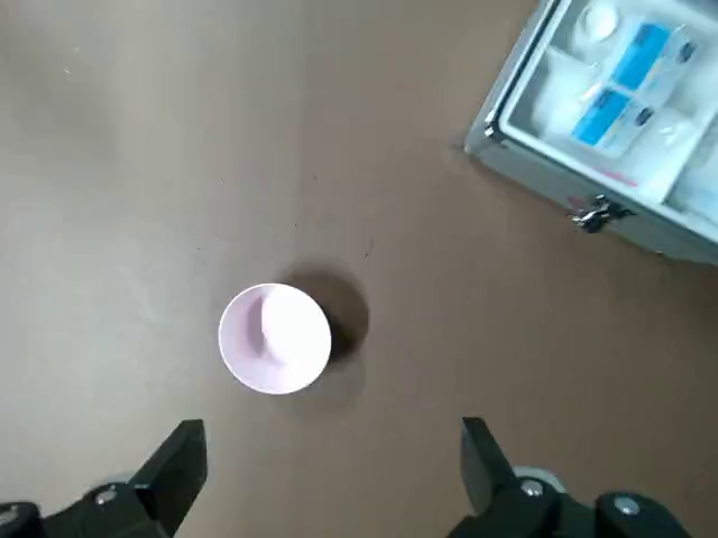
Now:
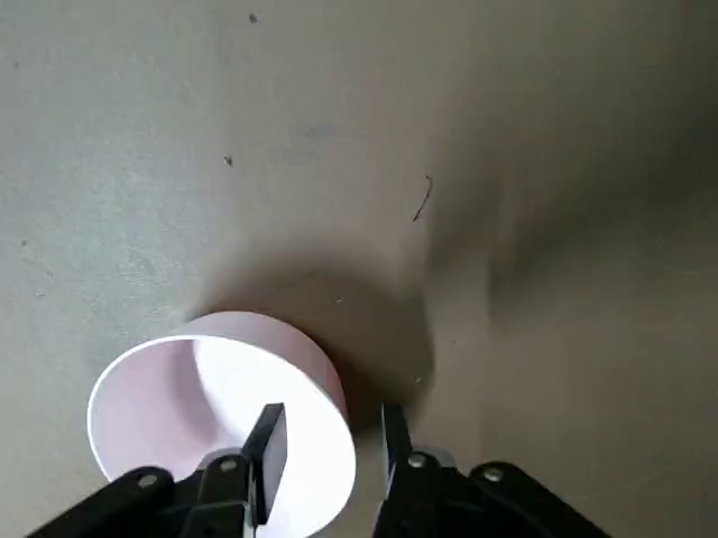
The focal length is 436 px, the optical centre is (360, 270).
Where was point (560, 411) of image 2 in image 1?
[423, 352]
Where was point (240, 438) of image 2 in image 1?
[272, 354]
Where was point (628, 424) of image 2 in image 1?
[453, 361]
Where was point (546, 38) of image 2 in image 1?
[416, 196]
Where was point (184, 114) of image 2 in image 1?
[281, 204]
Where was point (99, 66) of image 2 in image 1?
[252, 183]
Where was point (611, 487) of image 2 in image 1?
[448, 397]
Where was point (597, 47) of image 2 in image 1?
[433, 201]
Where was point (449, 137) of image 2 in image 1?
[380, 225]
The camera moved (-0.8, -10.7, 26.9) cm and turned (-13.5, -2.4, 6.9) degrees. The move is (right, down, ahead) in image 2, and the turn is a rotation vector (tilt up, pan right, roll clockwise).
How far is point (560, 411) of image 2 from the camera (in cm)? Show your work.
In image 1: (423, 352)
Lens distortion: small
Without the rotation = (423, 352) rotated by (13.5, 2.4, -6.9) degrees = (444, 240)
Disparity in y = 240 - 411 = -171 px
Pixels from centre = 240 - 270 = -30 px
Depth = (focal length * move down - pixels from centre * move ahead) / disparity = (436 * (-10.7) - (-30) * 26.9) / (-171) = (-4665.2 - (-807)) / (-171) = -3858.2 / (-171) = 22.6 cm
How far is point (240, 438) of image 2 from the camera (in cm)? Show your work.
In image 1: (272, 354)
Lens distortion: small
Without the rotation = (272, 354) rotated by (13.5, 2.4, -6.9) degrees = (297, 259)
Disparity in y = 259 - 438 = -179 px
Pixels from centre = 259 - 270 = -11 px
Depth = (focal length * move down - pixels from centre * move ahead) / disparity = (436 * (-10.7) - (-11) * 26.9) / (-179) = (-4665.2 - (-295.9)) / (-179) = -4369.3 / (-179) = 24.4 cm
